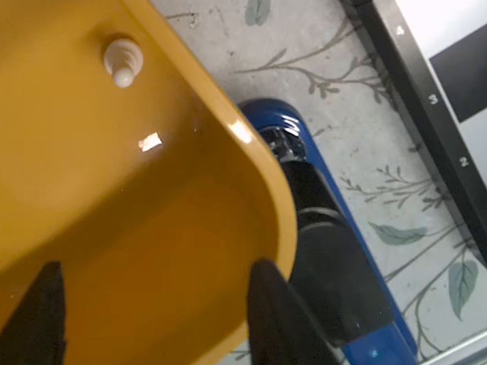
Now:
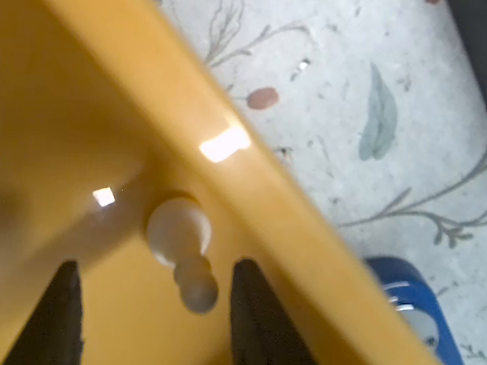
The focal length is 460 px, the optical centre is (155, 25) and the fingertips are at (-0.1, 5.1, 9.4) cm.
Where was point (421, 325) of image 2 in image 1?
[293, 143]
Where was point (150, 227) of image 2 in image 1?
[102, 49]
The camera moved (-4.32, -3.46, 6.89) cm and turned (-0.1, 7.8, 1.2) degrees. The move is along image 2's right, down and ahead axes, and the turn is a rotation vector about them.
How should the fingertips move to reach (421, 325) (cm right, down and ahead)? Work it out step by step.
In image 1: (293, 143)
Lens distortion: small
Without the rotation = (293, 143) rotated by (0.1, -7.8, -1.2) degrees = (229, 136)
Disparity in x = 229 - 421 = -192 px
Pixels from centre = 229 - 155 = 74 px
Depth = (focal length · move right - pixels from centre · move ahead) / disparity = (460 · (-4.32) - 74 · 6.89) / (-192) = (-1987.2 - 509.86) / (-192) = -2497.06 / (-192) = 13.0 cm
Right of the camera ≈ 7.6 cm
Down from the camera ≈ 7.9 cm
From the fingertips = (right, down, depth) - fingertips = (7.6, 7.9, 13.0) - (-0.1, 5.1, 9.4) = (7.7, 2.8, 3.6) cm
Would the fingertips close on that exact spot? no
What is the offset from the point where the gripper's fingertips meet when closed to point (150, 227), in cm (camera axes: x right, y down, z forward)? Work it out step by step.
In image 1: (102, 49)
Lens distortion: small
Without the rotation = (102, 49) rotated by (0.1, -7.8, -1.2) degrees = (38, 51)
Disparity in y = 51 - 227 = -176 px
Pixels from centre = 51 - 25 = 26 px
Depth = (focal length · move down - pixels from centre · move ahead) / disparity = (460 · (-3.46) - 26 · 6.89) / (-176) = (-1591.6 - 179.14) / (-176) = -1770.74 / (-176) = 10.1 cm
Right of the camera ≈ -0.1 cm
Down from the camera ≈ 4.2 cm
From the fingertips = (right, down, depth) - fingertips = (-0.1, 4.2, 10.1) - (-0.1, 5.1, 9.4) = (0.0, -0.9, 0.7) cm
Would the fingertips close on that exact spot? maybe
